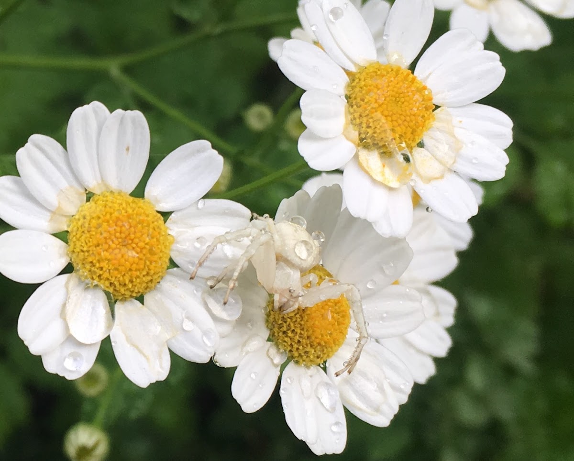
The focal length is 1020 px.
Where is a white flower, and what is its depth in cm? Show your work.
Pixel: (326, 330)
Edge pixels: (299, 438), (340, 190)
Size in the image = √((340 − 299)² + (438 − 190)²) = 251 px
True size ≈ 2.3 cm
Depth = focal length × true size / size in the image = 1020 × 2.3 / 251 = 9.3 cm
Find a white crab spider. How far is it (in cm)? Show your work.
Pixel: (286, 270)
Edge pixels: (231, 231), (367, 334)
Size in the image = √((367 − 231)² + (334 − 231)²) = 171 px
True size ≈ 1.5 cm
Depth = focal length × true size / size in the image = 1020 × 1.5 / 171 = 8.9 cm
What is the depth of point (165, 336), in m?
0.088
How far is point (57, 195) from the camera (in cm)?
8.7
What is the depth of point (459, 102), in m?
0.094
